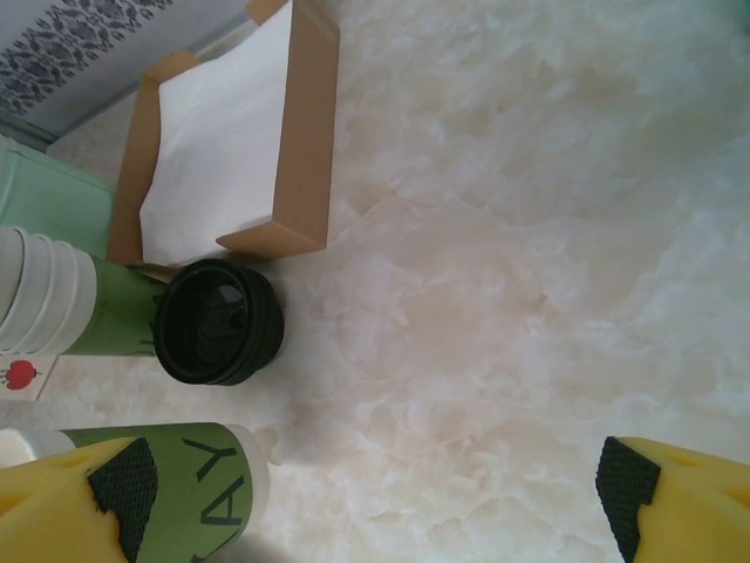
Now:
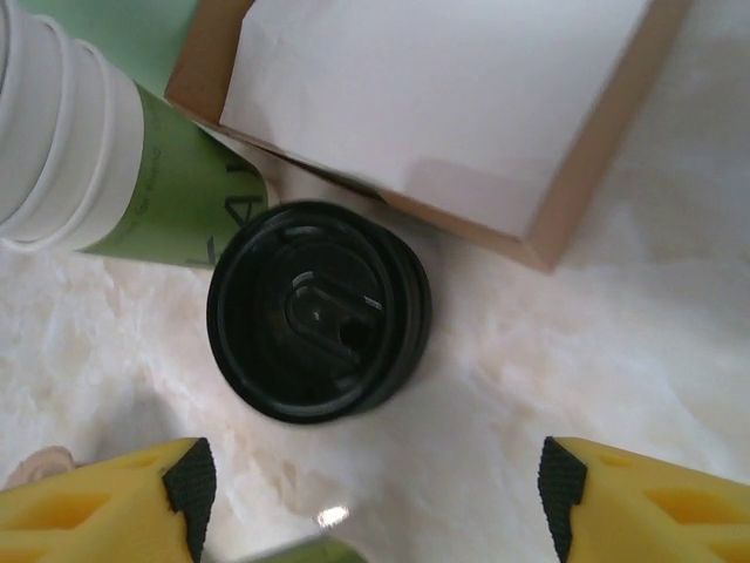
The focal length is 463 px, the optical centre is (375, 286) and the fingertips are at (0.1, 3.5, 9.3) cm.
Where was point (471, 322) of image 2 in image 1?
[302, 293]
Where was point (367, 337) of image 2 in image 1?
[240, 316]
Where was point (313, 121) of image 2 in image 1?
[188, 239]
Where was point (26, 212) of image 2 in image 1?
[30, 334]
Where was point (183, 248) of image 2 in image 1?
[134, 332]
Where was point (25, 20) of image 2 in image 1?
[29, 238]
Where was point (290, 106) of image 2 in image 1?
[175, 239]
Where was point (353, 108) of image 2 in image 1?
[204, 222]
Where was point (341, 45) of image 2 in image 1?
[192, 197]
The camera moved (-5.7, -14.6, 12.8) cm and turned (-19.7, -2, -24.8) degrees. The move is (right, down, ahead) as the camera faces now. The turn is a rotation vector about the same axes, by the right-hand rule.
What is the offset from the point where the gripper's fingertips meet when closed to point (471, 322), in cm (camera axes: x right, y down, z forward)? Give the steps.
In image 1: (302, 293)
Lens distortion: small
Corrected for the turn = (302, 293) rotated by (19.7, 2, 24.8) degrees = (354, 103)
Parallax in y = 103 − 322 = -219 px
Pixels from centre = 103 − 286 = -183 px
Depth = (focal length × move down − pixels from centre × move ahead) ÷ parallax = (463 × (-14.6) − (-183) × 12.8) ÷ (-219) = (-6759.8 − (-2342.4)) ÷ (-219) = -4417.4 ÷ (-219) = 20.2 cm
Right of the camera = (x − centre x) × depth ÷ focal length = (471 − 375) × 20.2 ÷ 463 = 4.2 cm
Down from the camera = (y − centre y) × depth ÷ focal length = (322 − 286) × 20.2 ÷ 463 = 1.6 cm
From the fingertips = (right, down, depth) − fingertips = (4.2, 1.6, 20.2) − (0.1, 3.5, 9.3) = (4.1, -1.9, 10.9) cm
Between the fingers? no
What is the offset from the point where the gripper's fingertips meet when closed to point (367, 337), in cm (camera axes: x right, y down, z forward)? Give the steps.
In image 1: (240, 316)
Lens distortion: small
Corrected for the turn = (240, 316) rotated by (19.7, 2, 24.8) degrees = (285, 98)
Parallax in y = 98 − 337 = -239 px
Pixels from centre = 98 − 286 = -188 px
Depth = (focal length × move down − pixels from centre × move ahead) ÷ parallax = (463 × (-14.6) − (-188) × 12.8) ÷ (-239) = (-6759.8 − (-2406.4)) ÷ (-239) = -4353.4 ÷ (-239) = 18.2 cm
Right of the camera = (x − centre x) × depth ÷ focal length = (367 − 375) × 18.2 ÷ 463 = -0.3 cm
Down from the camera = (y − centre y) × depth ÷ focal length = (337 − 286) × 18.2 ÷ 463 = 2.0 cm
From the fingertips = (right, down, depth) − fingertips = (-0.3, 2.0, 18.2) − (0.1, 3.5, 9.3) = (-0.4, -1.5, 8.9) cm
Between the fingers? no
